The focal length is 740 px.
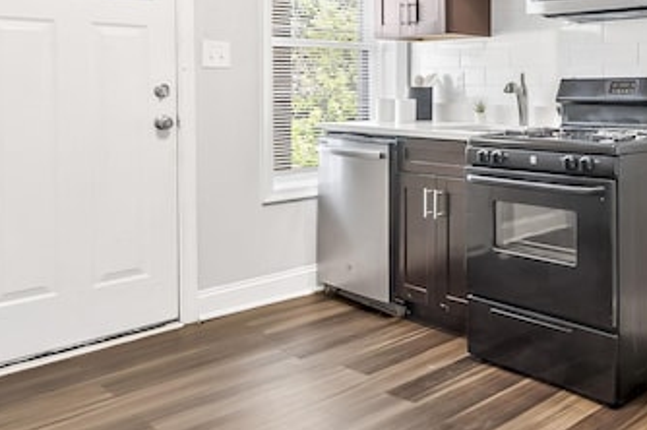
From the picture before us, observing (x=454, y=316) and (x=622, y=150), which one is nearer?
(x=622, y=150)

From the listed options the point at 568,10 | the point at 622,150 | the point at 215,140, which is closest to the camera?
the point at 622,150

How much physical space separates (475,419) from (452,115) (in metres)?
2.04

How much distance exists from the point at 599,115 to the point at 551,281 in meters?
1.03

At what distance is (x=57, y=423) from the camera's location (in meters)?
2.62

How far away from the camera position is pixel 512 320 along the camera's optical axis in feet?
9.31

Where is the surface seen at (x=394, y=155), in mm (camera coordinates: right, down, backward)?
(341, -284, -3515)

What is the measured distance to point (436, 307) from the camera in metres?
3.40

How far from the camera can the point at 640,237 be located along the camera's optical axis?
2.51 meters

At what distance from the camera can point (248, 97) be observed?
3.71 metres

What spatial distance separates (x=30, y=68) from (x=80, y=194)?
55cm

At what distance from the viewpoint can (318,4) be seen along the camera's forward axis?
405cm

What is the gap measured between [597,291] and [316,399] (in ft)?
3.46

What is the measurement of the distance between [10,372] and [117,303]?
0.49 meters

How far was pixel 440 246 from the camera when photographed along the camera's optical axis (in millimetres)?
3350

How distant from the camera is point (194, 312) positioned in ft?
11.9

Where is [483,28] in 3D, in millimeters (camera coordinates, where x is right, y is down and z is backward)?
(851, -995, -3811)

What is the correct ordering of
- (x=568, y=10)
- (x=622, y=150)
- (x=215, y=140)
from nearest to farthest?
1. (x=622, y=150)
2. (x=568, y=10)
3. (x=215, y=140)

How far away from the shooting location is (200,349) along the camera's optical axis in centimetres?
327

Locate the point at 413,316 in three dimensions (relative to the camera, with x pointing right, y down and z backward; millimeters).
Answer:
(437, 483, -3583)

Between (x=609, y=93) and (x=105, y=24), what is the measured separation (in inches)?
88.2

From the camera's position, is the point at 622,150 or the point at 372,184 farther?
the point at 372,184

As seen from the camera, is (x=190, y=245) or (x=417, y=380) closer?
(x=417, y=380)
